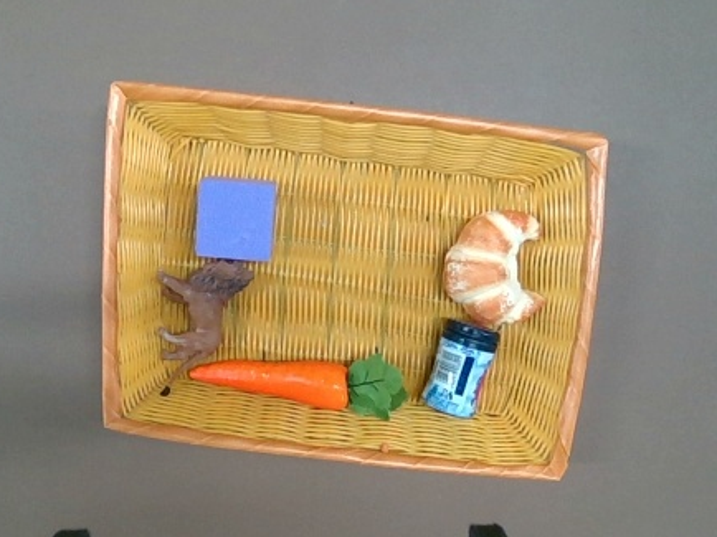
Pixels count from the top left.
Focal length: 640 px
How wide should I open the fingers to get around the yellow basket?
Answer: 0.278 meters
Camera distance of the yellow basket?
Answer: 0.516 meters
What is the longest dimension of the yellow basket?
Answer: 0.390 meters
